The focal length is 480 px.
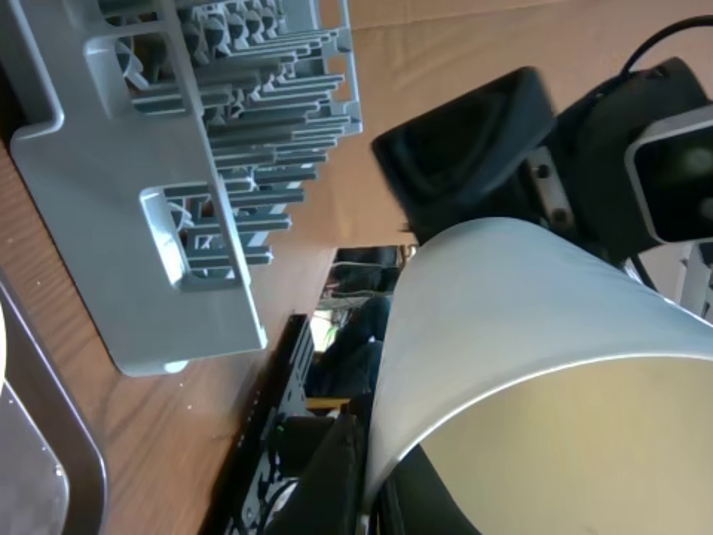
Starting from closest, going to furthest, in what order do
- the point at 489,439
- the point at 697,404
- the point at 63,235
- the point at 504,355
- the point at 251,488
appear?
1. the point at 504,355
2. the point at 697,404
3. the point at 489,439
4. the point at 63,235
5. the point at 251,488

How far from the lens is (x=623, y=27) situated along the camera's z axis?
0.76 metres

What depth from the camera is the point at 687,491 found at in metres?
0.10

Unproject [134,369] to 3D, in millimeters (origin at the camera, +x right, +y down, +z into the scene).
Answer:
(-142, 65, 311)

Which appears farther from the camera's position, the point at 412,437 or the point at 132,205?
the point at 132,205

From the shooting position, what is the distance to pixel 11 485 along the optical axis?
23.0cm

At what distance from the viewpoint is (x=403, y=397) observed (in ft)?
0.24

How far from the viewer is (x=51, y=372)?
24.0 centimetres

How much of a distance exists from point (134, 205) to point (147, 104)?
2.06 inches

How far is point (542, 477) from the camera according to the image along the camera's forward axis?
0.12 meters

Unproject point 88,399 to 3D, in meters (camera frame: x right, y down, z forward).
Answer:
(-0.158, 0.078, 0.285)

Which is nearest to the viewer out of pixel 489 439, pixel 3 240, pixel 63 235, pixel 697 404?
pixel 697 404

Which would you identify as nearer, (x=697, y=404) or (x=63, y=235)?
(x=697, y=404)

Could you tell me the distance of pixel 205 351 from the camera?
296mm

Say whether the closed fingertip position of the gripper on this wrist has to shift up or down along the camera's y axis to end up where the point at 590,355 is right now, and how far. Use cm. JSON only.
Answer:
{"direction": "up", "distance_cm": 2.4}

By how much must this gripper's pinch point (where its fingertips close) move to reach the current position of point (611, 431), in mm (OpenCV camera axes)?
(60, 5, 17)

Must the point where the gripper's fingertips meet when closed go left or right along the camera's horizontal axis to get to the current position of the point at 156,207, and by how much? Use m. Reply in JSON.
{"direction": "left", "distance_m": 0.106}

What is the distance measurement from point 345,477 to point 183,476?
37.0cm

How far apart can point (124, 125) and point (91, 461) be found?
0.18 m

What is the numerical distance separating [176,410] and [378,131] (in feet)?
2.14

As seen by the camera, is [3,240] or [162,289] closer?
[3,240]

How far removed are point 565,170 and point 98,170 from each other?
0.720ft

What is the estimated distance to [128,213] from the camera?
25.3cm

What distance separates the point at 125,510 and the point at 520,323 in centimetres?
33.4

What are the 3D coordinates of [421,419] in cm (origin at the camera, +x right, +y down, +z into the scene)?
(0.9, 2.1, 6.5)

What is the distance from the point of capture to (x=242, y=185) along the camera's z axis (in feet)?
0.99

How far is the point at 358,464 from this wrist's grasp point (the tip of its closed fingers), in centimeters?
1.9
